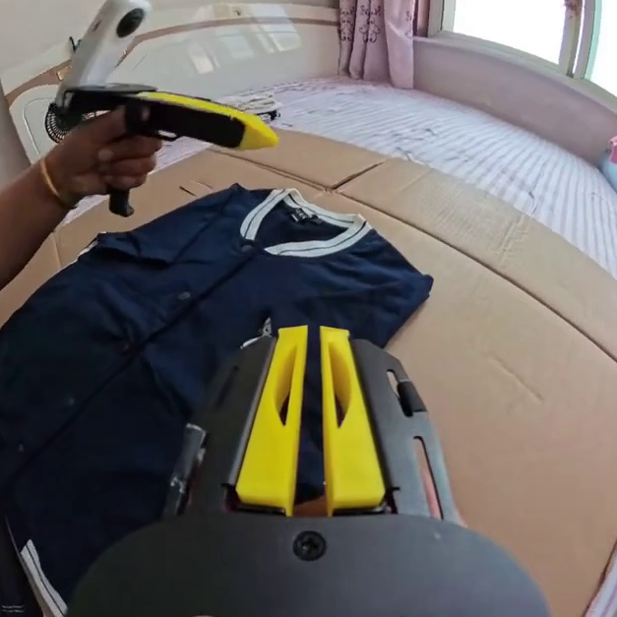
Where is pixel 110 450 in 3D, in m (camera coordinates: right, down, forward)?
(-0.280, 0.191, 0.296)

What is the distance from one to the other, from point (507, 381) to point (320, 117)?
60.32 inches

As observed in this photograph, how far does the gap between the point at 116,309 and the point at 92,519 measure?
360 millimetres

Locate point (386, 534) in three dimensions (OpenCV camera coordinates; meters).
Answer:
(0.016, 0.045, 0.042)

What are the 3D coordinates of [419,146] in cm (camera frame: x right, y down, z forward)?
(48.4, -72.5, 106.1)

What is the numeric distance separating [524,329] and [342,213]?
0.462m

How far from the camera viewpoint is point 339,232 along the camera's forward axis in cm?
56.8

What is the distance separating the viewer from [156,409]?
13.21 inches

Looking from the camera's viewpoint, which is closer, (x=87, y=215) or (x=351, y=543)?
(x=351, y=543)

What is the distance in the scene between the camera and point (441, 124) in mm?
1355

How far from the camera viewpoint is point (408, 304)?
16.75 inches

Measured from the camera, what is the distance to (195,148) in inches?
42.34

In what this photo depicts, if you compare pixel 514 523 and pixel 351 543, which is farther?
pixel 514 523

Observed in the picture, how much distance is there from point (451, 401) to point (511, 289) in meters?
0.299

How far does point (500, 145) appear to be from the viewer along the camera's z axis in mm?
1225

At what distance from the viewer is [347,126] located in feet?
3.989

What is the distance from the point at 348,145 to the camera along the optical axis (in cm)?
95.6

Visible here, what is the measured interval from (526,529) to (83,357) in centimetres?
74.1

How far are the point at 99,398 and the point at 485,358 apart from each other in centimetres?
61.5

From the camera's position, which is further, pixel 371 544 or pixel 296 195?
pixel 296 195

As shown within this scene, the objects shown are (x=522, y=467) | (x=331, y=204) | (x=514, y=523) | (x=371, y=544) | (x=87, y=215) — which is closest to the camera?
(x=371, y=544)

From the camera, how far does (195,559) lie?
3.7 centimetres

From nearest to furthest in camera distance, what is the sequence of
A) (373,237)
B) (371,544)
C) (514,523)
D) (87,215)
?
(371,544) → (514,523) → (373,237) → (87,215)
